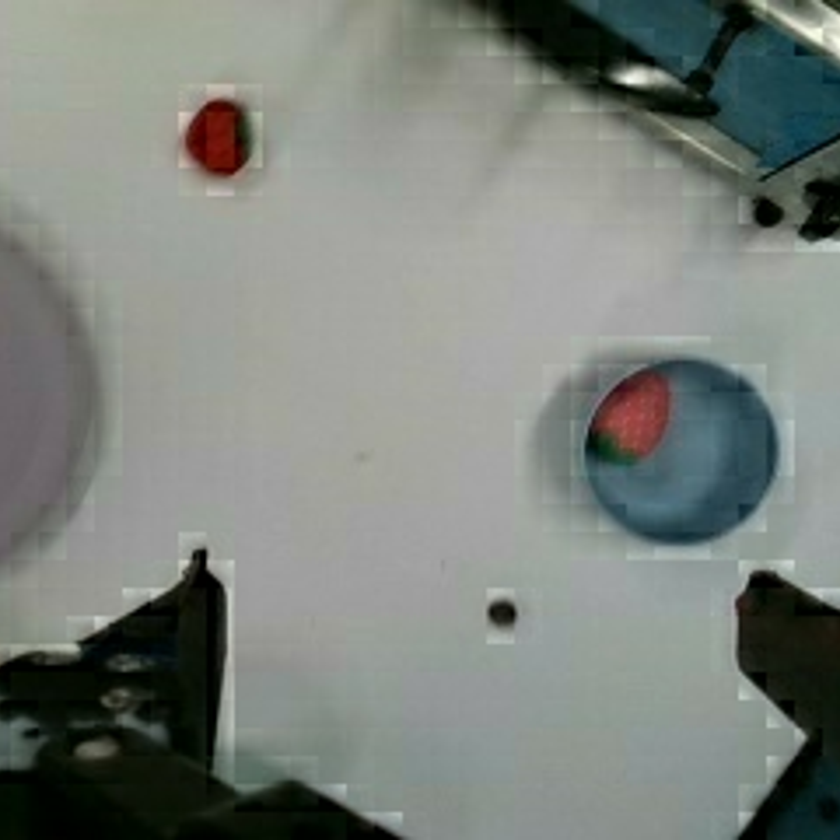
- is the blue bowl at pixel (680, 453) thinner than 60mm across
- No.
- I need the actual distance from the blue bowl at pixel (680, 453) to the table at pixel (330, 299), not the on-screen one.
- That's roughly 208mm.
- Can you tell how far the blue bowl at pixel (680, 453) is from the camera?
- I'd estimate 588mm.
